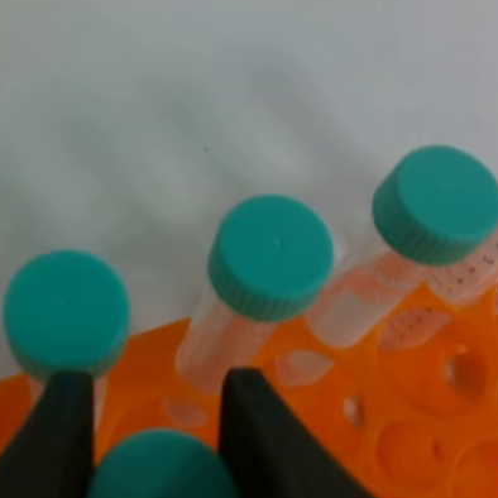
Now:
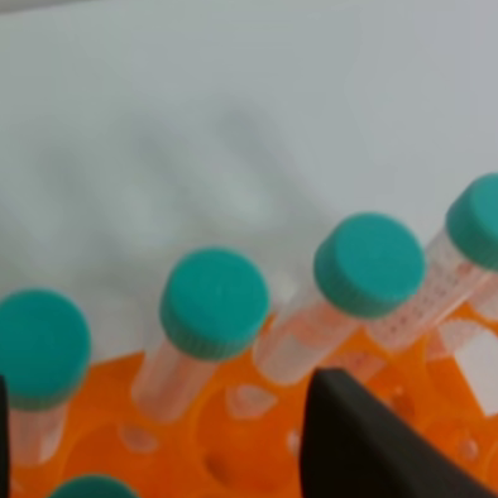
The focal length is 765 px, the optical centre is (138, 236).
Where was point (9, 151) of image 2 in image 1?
[28, 121]
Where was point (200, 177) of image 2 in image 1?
[230, 134]
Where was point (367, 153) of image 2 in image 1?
[407, 96]
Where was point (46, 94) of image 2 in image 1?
[62, 59]
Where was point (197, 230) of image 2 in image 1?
[231, 190]
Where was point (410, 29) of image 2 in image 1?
out of view
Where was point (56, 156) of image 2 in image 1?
[77, 123]
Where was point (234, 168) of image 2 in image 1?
[266, 122]
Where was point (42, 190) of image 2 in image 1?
[65, 159]
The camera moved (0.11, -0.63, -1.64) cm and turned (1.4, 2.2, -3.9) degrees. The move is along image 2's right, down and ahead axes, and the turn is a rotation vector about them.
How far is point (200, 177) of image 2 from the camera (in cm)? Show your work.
In image 1: (230, 134)
Lens distortion: small
Corrected for the turn = (230, 134) rotated by (-1.4, -2.2, 3.9) degrees = (206, 159)
Parallax in y = 159 − 177 = -18 px
Pixels from centre = 159 − 236 = -77 px
Depth = (focal length × move down − pixels from centre × move ahead) ÷ parallax = (765 × (-0.63) − (-77) × (-1.64)) ÷ (-18) = (-481.95 − 126.28) ÷ (-18) = -608.23 ÷ (-18) = 33.8 cm
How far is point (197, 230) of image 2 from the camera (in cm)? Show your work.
In image 1: (231, 190)
Lens distortion: small
Corrected for the turn = (231, 190) rotated by (-1.4, -2.2, 3.9) degrees = (204, 214)
Parallax in y = 214 − 230 = -16 px
Pixels from centre = 214 − 236 = -22 px
Depth = (focal length × move down − pixels from centre × move ahead) ÷ parallax = (765 × (-0.63) − (-22) × (-1.64)) ÷ (-16) = (-481.95 − 36.08) ÷ (-16) = -518.03 ÷ (-16) = 32.4 cm
